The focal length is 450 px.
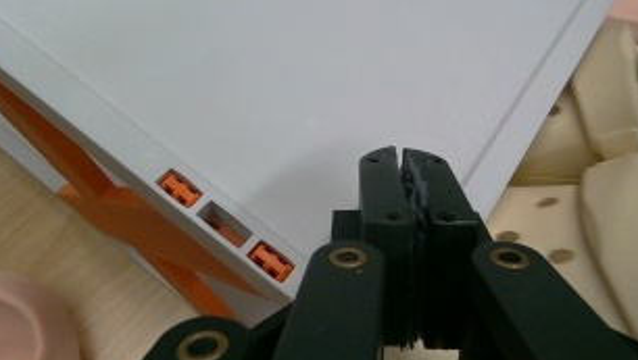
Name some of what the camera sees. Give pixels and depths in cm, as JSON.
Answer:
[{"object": "orange hinge braces", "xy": [109, 202], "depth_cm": 16.1}]

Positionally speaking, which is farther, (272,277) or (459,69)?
(459,69)

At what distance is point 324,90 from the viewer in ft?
0.408

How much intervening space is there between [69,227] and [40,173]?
0.036 m

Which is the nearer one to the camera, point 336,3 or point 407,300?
point 407,300

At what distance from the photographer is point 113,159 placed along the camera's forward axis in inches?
4.17

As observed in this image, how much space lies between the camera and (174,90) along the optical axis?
117 millimetres

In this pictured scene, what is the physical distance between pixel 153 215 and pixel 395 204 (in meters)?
0.085

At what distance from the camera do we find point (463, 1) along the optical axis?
14.9 centimetres

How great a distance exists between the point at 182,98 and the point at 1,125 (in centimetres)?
22.9

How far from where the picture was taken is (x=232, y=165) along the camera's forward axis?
0.363 feet

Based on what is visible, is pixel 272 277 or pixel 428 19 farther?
pixel 428 19

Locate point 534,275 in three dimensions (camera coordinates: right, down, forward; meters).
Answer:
(0.032, 0.014, 0.065)

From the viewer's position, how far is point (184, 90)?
0.386 ft

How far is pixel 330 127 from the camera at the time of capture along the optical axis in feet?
0.392

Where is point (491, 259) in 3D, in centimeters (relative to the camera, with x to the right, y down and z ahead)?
(2.7, 1.3, 6.9)

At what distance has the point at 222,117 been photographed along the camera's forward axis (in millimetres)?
116

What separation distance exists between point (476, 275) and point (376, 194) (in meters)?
0.025
